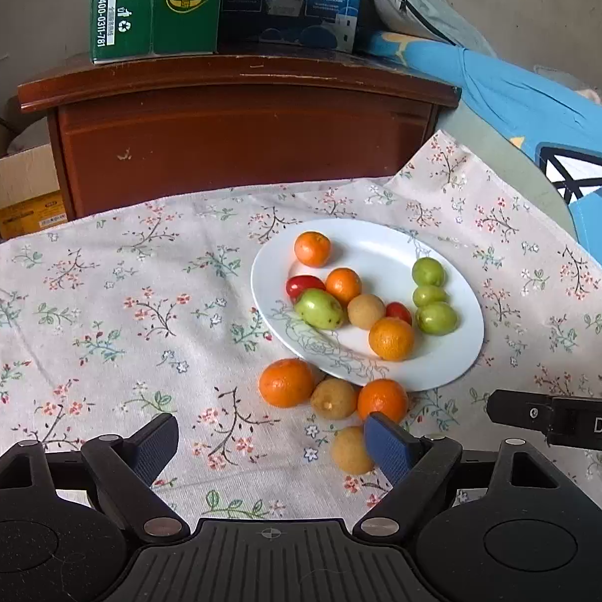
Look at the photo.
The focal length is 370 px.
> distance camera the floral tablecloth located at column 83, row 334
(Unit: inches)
10.3 inches.
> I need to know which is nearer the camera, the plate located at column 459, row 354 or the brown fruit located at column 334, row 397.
The brown fruit.
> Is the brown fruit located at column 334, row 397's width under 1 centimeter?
No.
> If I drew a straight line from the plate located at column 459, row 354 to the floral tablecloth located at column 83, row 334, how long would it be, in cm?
29.5 centimeters.
